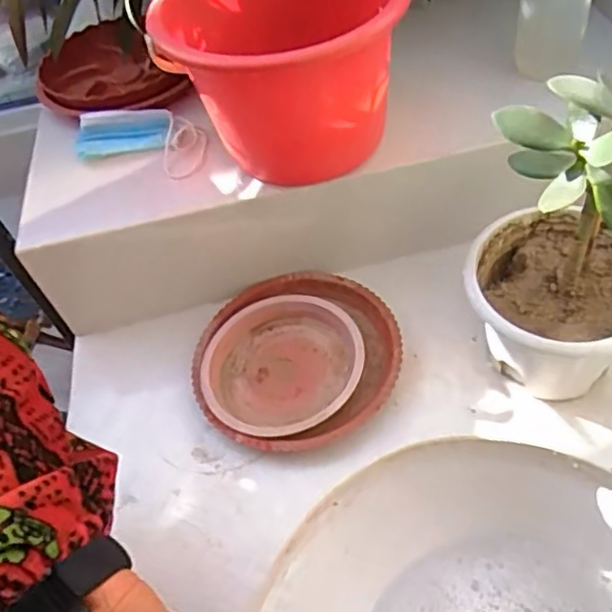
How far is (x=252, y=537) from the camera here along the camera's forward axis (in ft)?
1.578

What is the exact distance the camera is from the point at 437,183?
56.4cm

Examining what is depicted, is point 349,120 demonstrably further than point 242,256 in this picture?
No

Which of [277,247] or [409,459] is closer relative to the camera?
[409,459]

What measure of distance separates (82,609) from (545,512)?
1.206ft

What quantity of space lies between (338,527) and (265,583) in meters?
0.073

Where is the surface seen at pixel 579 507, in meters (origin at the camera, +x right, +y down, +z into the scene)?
(0.224, 0.165, 0.518)

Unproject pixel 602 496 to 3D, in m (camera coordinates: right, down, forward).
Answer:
(0.228, 0.146, 0.484)

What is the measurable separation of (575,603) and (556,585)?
0.019m

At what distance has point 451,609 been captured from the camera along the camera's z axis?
20.86 inches

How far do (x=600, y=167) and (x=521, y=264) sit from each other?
148 mm

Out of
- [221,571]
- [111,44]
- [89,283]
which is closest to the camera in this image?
[221,571]

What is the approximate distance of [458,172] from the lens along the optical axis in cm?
54.7

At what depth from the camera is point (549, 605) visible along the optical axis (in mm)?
519

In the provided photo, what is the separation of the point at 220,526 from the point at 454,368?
21.9 cm

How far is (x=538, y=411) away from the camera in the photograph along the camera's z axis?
500 millimetres

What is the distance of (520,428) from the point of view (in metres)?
0.492

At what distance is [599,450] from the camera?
0.467 m

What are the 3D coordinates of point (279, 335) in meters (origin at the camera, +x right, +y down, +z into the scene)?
(-0.022, 0.026, 0.583)

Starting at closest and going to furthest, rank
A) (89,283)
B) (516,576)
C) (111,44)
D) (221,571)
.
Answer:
(221,571)
(516,576)
(89,283)
(111,44)

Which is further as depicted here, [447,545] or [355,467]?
[447,545]

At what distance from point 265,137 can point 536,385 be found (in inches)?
11.11

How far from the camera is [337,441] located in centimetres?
50.4
